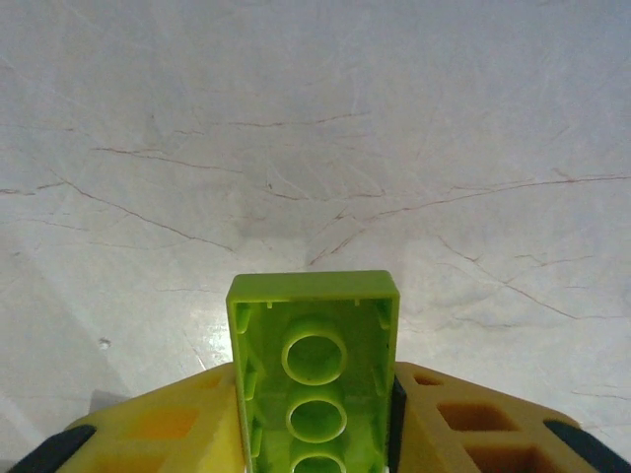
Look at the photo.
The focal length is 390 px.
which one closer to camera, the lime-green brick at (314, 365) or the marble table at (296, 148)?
In the comparison between the lime-green brick at (314, 365) and the marble table at (296, 148), the closer to the camera is the lime-green brick.

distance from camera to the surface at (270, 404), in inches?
Relative to the camera, the surface at (270, 404) sits at a depth of 3.4 in.

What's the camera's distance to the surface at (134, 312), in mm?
The surface at (134, 312) appears at a camera distance of 141 mm.

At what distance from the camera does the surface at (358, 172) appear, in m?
The camera is separated from the surface at (358, 172) by 0.126 m.

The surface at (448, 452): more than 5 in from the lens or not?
Nope.

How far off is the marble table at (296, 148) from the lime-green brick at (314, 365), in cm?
The distance separating the lime-green brick at (314, 365) and the marble table at (296, 148) is roughly 7.0 cm.

